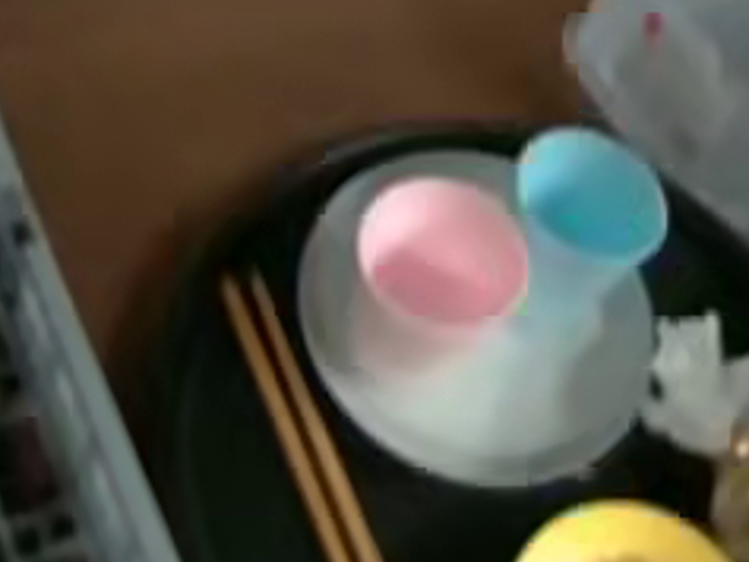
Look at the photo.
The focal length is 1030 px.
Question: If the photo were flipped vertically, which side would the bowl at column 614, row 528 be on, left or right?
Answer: right

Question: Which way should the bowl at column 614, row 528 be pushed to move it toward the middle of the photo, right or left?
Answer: left

